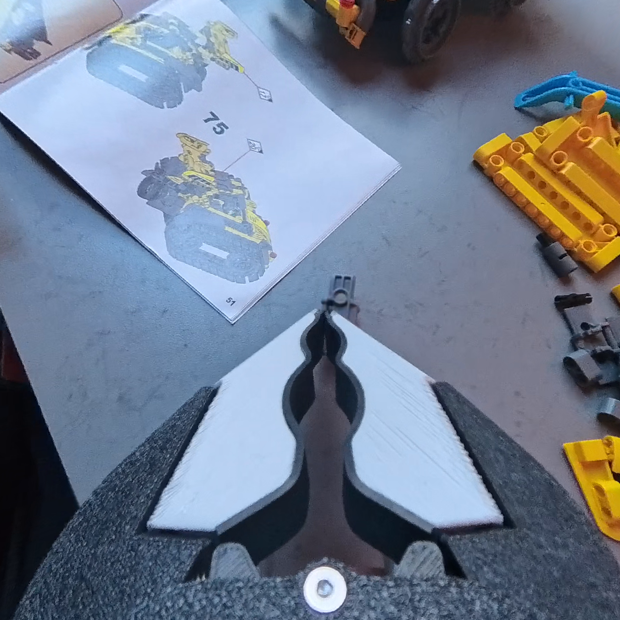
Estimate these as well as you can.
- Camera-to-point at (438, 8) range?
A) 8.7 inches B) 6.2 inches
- A)
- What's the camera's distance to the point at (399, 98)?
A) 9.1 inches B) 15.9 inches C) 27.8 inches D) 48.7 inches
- A)
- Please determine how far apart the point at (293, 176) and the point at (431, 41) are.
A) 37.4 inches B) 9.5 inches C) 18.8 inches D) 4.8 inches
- D)
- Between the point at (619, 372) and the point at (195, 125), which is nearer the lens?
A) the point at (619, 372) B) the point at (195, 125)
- A)
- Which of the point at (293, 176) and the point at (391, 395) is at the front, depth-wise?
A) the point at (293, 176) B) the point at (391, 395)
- B)
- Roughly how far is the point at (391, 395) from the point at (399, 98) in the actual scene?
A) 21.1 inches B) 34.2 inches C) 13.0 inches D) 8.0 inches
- D)
